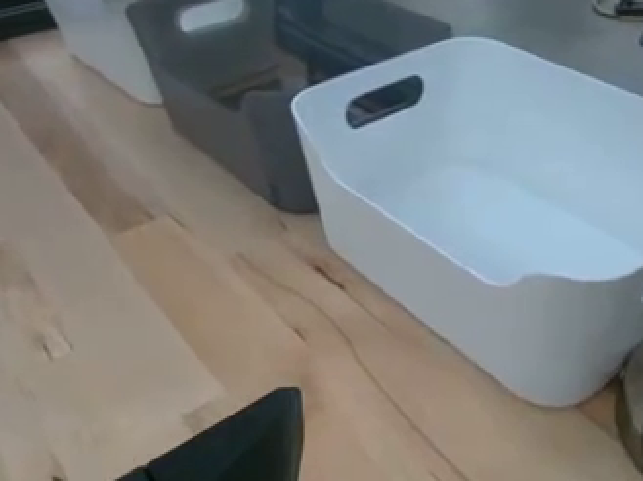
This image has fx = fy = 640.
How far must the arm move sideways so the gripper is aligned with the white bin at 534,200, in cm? right 6.1 cm
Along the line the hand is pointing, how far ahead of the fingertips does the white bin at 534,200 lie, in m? 0.290 m
